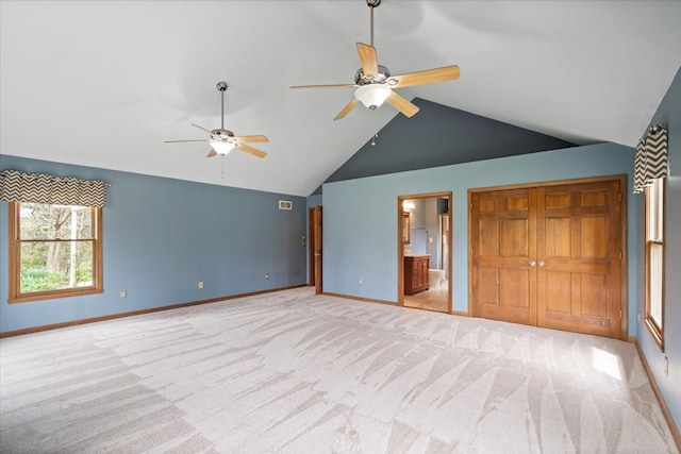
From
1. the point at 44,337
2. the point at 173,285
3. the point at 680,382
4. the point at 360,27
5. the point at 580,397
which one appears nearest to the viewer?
the point at 680,382

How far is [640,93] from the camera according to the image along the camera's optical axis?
2449 millimetres

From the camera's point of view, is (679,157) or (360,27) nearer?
(679,157)

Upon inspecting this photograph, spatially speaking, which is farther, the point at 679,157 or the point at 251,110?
the point at 251,110

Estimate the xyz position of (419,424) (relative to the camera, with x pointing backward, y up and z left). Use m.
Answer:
(-2.18, -1.41, -0.56)

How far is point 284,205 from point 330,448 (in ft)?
20.6

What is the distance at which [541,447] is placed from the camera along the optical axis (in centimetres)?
195

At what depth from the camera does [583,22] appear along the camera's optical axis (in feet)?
6.42

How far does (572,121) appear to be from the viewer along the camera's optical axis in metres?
3.54

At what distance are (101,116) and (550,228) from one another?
20.6 feet

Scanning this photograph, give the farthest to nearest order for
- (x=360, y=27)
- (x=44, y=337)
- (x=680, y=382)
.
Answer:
(x=44, y=337)
(x=360, y=27)
(x=680, y=382)

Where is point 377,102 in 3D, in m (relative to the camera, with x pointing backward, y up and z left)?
(-2.66, 1.08, -0.32)

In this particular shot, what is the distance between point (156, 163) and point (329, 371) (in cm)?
449

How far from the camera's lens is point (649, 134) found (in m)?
2.54

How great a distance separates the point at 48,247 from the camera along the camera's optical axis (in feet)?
15.0

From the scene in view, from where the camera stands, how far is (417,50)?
3.33 meters

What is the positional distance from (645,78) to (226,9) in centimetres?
365

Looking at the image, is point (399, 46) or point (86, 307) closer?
point (399, 46)

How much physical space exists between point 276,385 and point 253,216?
484 cm

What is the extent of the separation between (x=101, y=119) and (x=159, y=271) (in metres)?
2.69

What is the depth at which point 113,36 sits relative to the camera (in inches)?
119

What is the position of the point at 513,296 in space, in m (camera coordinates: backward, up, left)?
(-4.64, -1.05, -2.62)

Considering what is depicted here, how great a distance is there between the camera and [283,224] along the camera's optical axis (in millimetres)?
7734
